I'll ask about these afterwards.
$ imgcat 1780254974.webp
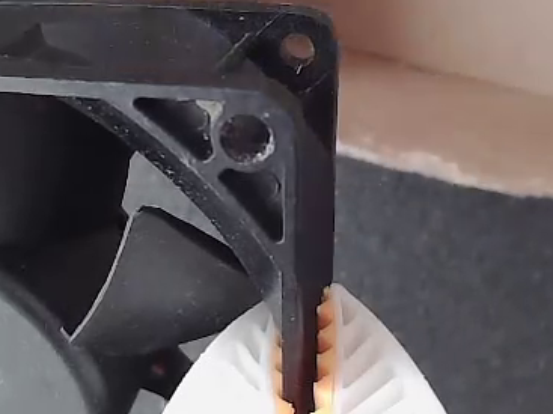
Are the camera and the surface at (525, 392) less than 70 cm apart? yes
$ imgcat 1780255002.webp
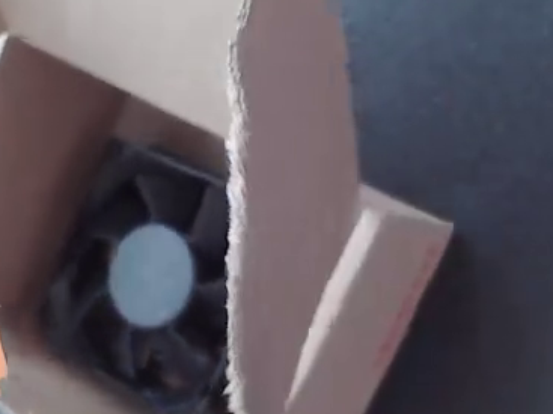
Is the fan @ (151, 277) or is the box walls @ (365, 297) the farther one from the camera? the fan
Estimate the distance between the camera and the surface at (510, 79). 31 cm
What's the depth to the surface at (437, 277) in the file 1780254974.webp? 29 cm
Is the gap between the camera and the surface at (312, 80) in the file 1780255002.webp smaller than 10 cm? no
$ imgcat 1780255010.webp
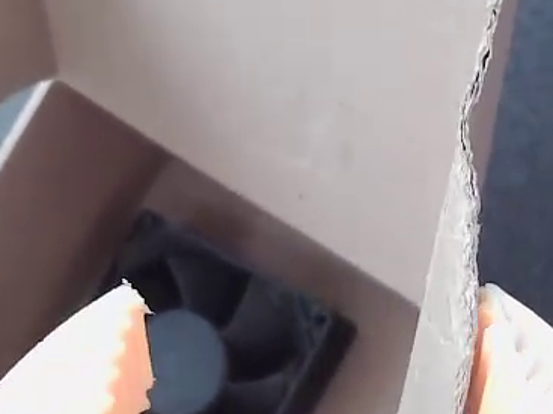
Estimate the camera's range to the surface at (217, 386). 30 cm
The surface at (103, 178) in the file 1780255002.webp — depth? 36 cm
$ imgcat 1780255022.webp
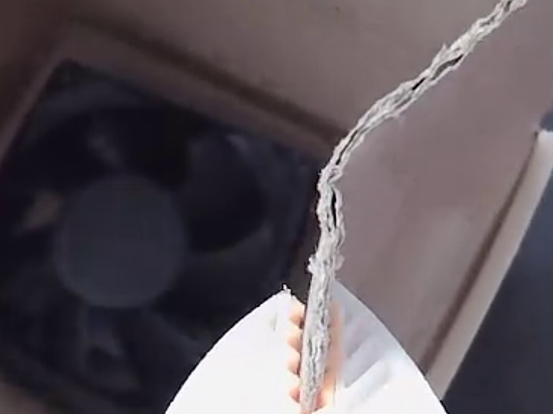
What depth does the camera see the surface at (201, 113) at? 29 cm
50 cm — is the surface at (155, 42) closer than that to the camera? yes
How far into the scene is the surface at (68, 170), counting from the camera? 28 cm
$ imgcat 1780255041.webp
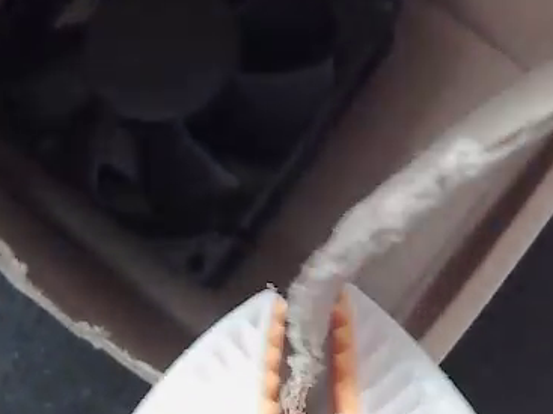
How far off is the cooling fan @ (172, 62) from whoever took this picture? 22 cm
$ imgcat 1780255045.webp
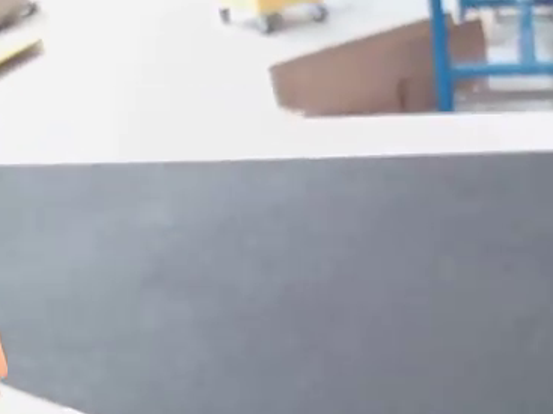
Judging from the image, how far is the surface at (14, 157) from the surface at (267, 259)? 56 cm
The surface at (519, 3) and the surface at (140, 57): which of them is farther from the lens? the surface at (140, 57)
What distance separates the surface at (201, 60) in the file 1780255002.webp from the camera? 24 cm
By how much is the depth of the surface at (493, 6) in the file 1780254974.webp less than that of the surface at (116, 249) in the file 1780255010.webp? 11 cm
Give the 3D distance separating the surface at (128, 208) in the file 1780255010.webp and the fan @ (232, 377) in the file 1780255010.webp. 10 cm
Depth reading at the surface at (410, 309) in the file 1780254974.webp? 30 cm
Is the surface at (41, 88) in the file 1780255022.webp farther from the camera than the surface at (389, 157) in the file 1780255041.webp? yes
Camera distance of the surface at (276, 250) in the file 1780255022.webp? 27 cm
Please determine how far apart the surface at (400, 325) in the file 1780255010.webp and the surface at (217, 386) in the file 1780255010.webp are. 7 cm
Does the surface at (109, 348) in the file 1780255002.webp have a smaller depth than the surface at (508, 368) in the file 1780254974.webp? no
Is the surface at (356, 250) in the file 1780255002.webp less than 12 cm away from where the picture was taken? no
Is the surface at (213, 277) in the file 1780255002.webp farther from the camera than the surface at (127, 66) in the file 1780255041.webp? yes
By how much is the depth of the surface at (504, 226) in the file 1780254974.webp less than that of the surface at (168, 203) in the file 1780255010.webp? 9 cm
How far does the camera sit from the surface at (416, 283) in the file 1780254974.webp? 29 cm
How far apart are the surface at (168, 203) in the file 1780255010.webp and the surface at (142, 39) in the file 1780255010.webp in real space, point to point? 13 cm
